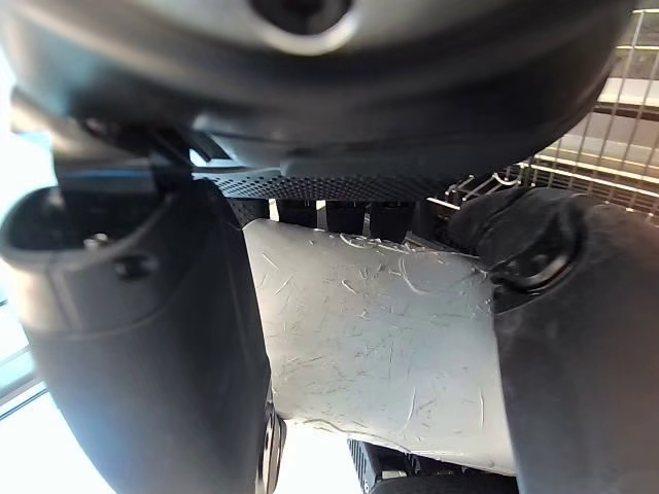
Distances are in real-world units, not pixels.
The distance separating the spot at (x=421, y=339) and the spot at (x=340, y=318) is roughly 2 centimeters.
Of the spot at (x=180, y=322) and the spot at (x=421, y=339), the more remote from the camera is the spot at (x=421, y=339).
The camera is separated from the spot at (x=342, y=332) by 8 centimeters.
